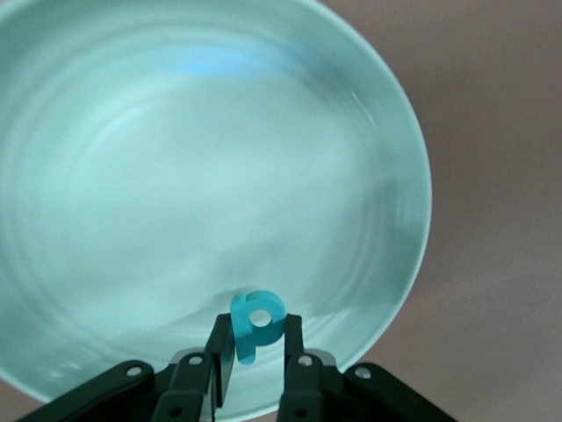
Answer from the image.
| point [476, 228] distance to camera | 18.9 centimetres |
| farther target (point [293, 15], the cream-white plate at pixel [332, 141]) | not found |
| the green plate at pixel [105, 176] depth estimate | 14.1 centimetres |
